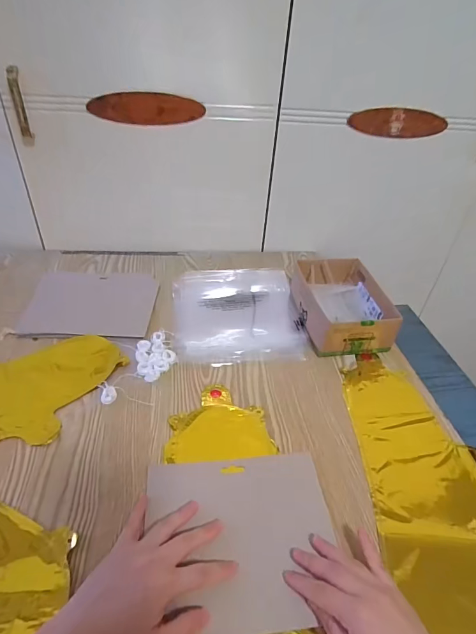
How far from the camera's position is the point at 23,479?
41.6 cm

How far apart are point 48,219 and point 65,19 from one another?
336mm

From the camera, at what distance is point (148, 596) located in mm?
306

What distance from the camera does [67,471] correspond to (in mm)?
425

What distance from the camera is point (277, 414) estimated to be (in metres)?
0.508

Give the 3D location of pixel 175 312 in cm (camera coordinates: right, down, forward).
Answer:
(-10.7, -0.7, 65.3)

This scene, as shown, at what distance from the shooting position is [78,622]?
281 mm

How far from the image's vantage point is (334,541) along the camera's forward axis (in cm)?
38.3

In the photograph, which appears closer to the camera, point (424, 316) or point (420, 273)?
point (420, 273)

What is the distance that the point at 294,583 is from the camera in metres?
0.349

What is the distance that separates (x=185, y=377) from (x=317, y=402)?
18.9 cm

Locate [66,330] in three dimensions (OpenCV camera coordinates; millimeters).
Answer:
(-291, 22, 640)

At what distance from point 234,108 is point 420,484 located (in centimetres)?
65.5

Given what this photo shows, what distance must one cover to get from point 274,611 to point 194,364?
1.022 feet

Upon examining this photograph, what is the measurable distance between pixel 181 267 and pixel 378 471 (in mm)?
518

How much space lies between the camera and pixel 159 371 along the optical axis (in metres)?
0.543

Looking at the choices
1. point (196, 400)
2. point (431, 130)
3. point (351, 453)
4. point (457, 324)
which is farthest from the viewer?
point (457, 324)

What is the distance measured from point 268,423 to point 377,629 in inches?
9.22

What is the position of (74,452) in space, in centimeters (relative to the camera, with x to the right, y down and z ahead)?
(-19.2, 15.9, 44.4)

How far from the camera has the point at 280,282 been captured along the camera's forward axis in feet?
2.447

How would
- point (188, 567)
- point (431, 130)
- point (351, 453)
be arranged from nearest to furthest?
point (188, 567) < point (351, 453) < point (431, 130)

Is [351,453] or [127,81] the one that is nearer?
[351,453]
